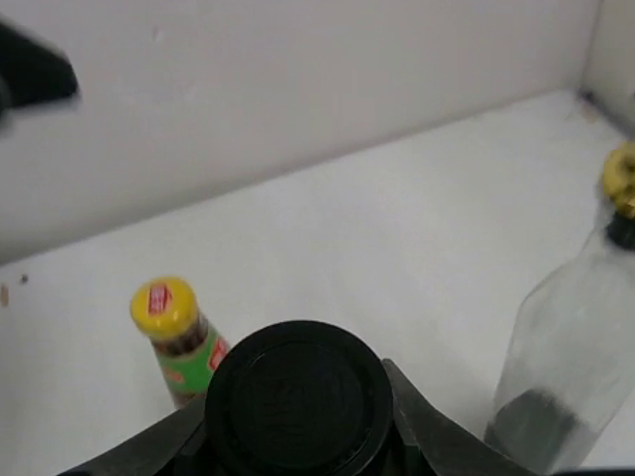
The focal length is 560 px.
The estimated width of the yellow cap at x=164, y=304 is three centimetres.
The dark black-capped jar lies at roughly ten centimetres from the camera.
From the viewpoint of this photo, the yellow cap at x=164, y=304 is twenty-eight centimetres away.
